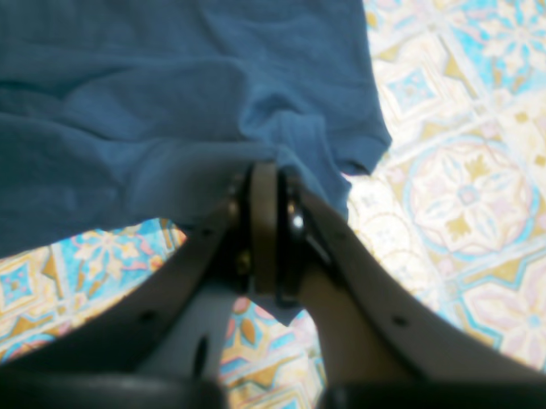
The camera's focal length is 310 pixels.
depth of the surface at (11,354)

It's about 9.8 in away.

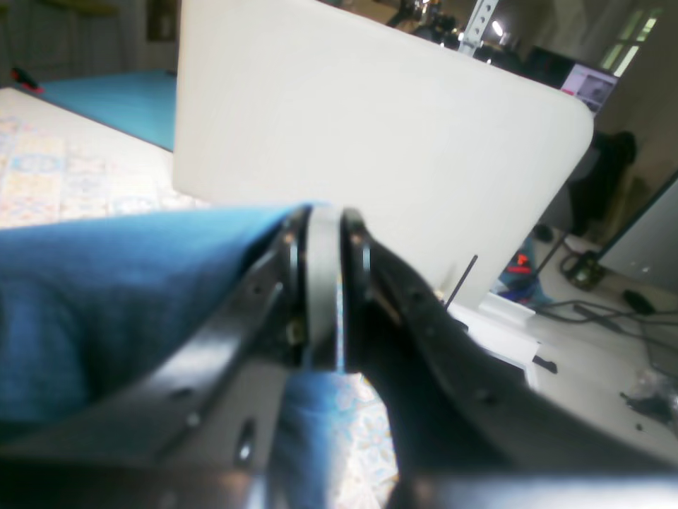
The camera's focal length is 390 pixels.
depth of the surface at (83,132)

It's about 39.5 in away.

